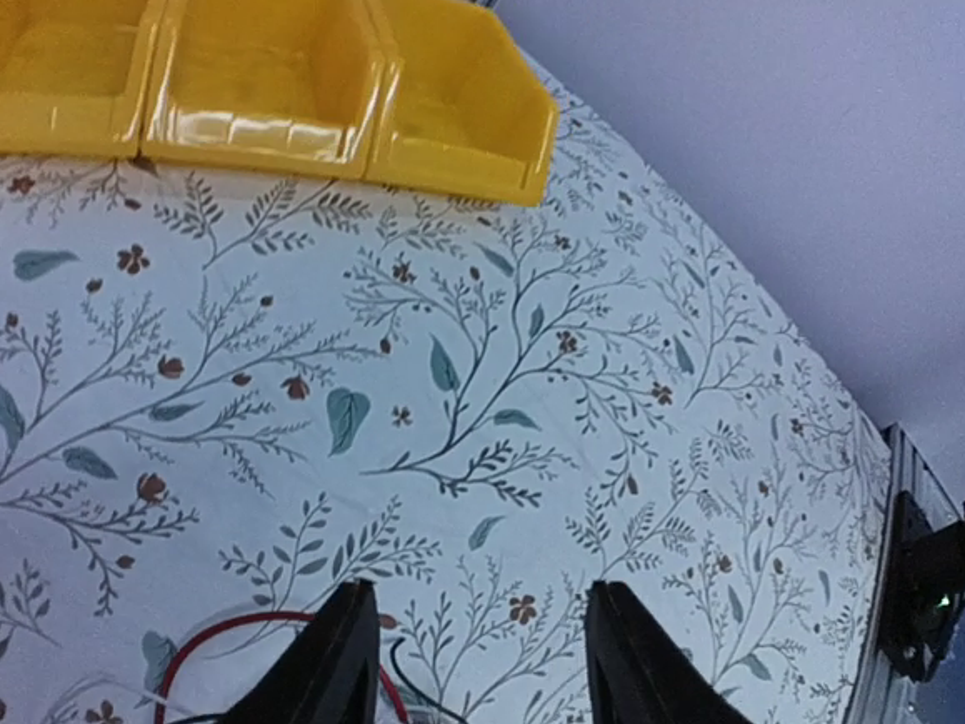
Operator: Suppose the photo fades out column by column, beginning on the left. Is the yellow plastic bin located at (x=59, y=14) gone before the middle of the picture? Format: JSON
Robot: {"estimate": "yes"}
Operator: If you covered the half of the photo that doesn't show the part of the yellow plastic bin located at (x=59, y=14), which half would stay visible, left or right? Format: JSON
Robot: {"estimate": "left"}
